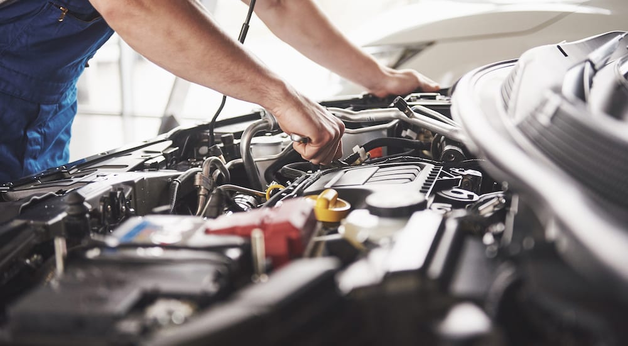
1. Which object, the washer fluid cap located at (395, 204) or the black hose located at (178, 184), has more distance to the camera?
The black hose is the more distant one.
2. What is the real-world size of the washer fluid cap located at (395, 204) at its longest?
It comes to about 3.4 inches.
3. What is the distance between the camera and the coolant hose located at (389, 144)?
About 65.6 inches.
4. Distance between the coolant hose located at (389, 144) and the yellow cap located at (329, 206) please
~21.1 inches
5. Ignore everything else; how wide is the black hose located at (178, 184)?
I'd estimate 0.6 inches.
